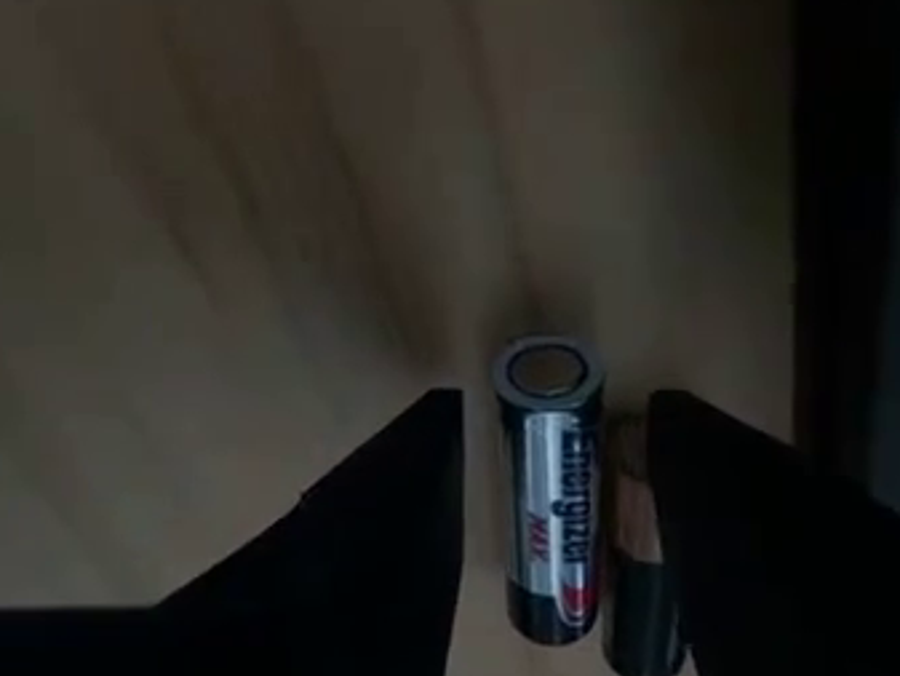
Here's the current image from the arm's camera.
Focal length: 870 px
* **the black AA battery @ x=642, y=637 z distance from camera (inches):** 5.1
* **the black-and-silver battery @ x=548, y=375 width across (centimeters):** 1.1
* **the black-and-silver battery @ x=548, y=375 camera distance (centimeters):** 10.7
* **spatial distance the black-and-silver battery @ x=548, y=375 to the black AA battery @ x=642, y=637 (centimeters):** 5.0
